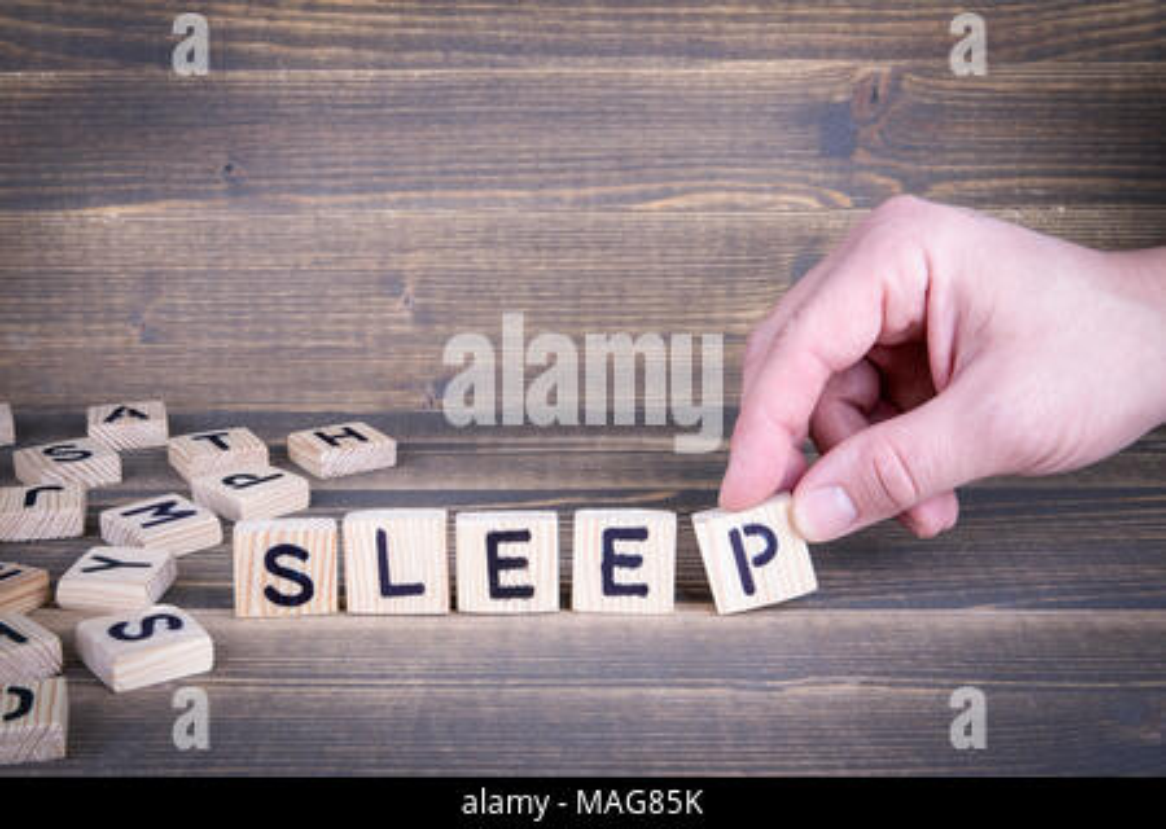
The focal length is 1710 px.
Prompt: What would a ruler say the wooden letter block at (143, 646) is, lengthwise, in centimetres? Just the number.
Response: 2.5

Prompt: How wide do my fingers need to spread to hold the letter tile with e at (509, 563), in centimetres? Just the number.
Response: 2.0

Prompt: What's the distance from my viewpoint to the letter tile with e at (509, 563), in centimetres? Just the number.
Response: 34.5

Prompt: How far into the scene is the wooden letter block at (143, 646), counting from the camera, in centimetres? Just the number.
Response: 32.1

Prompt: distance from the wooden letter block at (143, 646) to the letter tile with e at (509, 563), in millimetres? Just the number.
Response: 73

